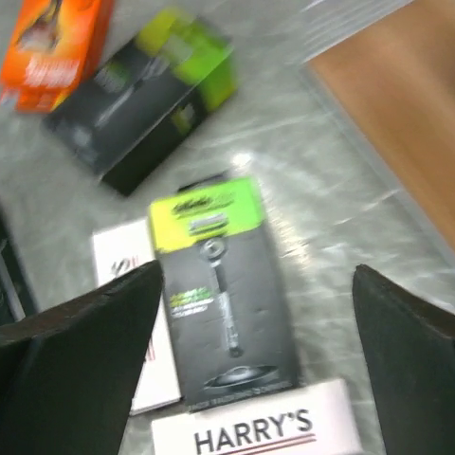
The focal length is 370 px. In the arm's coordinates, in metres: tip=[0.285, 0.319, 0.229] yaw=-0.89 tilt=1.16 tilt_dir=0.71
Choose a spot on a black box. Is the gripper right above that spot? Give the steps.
Black box: pixel (224, 293)
Where the gripper would land: (279, 303)
Offset right in the picture ≈ -0.046 m
Offset up in the picture ≈ 0.010 m
Picture right, in the arm's axes = (cos(yaw), sin(yaw)) = (cos(-0.89), sin(-0.89)) = (0.629, -0.777)
Picture up, in the arm's axes = (-sin(yaw), cos(yaw)) = (0.777, 0.629)
Move = offset right × picture right + offset up × picture up = -0.046 × (0.629, -0.777) + 0.010 × (0.777, 0.629) = (-0.021, 0.042) m
New position = tip + move = (0.285, 0.319) + (-0.021, 0.042) = (0.264, 0.361) m
Length of the move = √((-0.021)² + 0.042²) = 0.047 m
Lined up (within 0.02 m)? 0.047 ≥ 0.02, so no
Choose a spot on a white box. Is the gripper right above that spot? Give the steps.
White box: pixel (122, 246)
Where the gripper would land: (279, 303)
Offset right in the picture ≈ -0.148 m
Offset up in the picture ≈ 0.056 m
Picture right, in the arm's axes = (cos(yaw), sin(yaw)) = (cos(-0.89), sin(-0.89)) = (0.629, -0.777)
Picture up, in the arm's axes = (-sin(yaw), cos(yaw)) = (0.777, 0.629)
Move = offset right × picture right + offset up × picture up = -0.148 × (0.629, -0.777) + 0.056 × (0.777, 0.629) = (-0.050, 0.150) m
New position = tip + move = (0.285, 0.319) + (-0.050, 0.150) = (0.235, 0.469) m
Length of the move = √((-0.050)² + 0.150²) = 0.158 m
Lined up (within 0.02 m)? 0.158 ≥ 0.02, so no
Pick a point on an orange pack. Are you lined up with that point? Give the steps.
Orange pack: pixel (55, 49)
Where the gripper would land: (279, 303)
Offset right in the picture ≈ -0.259 m
Offset up in the picture ≈ 0.292 m
Picture right, in the arm's axes = (cos(yaw), sin(yaw)) = (cos(-0.89), sin(-0.89)) = (0.629, -0.777)
Picture up, in the arm's axes = (-sin(yaw), cos(yaw)) = (0.777, 0.629)
Move = offset right × picture right + offset up × picture up = -0.259 × (0.629, -0.777) + 0.292 × (0.777, 0.629) = (0.064, 0.385) m
New position = tip + move = (0.285, 0.319) + (0.064, 0.385) = (0.349, 0.704) m
Length of the move = √(0.064² + 0.385²) = 0.390 m
Lined up (within 0.02 m)? 0.390 ≥ 0.02, so no
